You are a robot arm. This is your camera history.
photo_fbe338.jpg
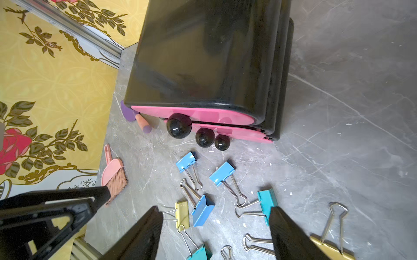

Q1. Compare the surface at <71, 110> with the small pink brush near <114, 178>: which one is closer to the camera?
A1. small pink brush near <114, 178>

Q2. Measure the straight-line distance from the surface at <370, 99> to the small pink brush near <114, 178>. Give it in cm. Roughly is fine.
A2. 64

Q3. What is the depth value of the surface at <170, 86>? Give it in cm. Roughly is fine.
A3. 16

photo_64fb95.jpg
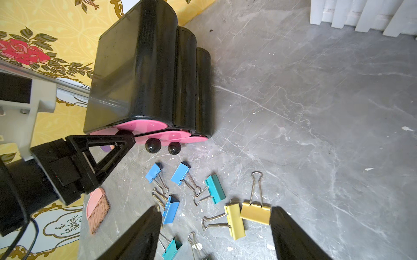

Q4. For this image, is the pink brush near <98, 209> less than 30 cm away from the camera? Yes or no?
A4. no

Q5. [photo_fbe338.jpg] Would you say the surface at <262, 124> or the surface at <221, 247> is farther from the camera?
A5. surface at <221, 247>

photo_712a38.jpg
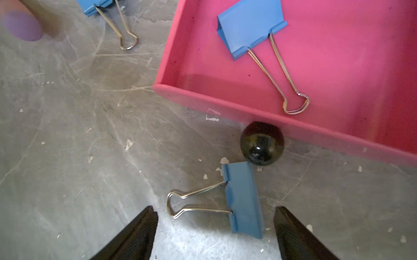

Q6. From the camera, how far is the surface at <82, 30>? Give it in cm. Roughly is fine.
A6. 17

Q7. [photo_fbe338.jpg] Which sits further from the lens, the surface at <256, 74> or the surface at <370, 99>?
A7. surface at <370, 99>

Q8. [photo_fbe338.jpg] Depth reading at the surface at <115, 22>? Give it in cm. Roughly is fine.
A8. 54

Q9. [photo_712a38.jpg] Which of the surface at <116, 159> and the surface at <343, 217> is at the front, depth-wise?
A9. surface at <343, 217>

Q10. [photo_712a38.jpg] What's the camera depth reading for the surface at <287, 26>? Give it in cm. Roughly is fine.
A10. 13

